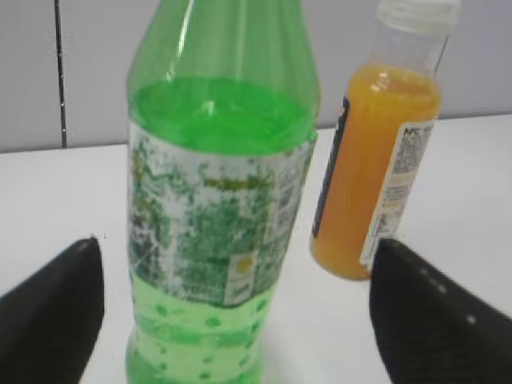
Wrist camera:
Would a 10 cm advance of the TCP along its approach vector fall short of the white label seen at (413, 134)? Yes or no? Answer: Yes
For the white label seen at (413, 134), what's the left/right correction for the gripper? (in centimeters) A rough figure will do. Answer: Right: 11 cm
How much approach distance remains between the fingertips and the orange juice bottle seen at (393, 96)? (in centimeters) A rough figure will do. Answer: 16 cm
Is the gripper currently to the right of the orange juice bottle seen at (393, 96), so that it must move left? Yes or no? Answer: No
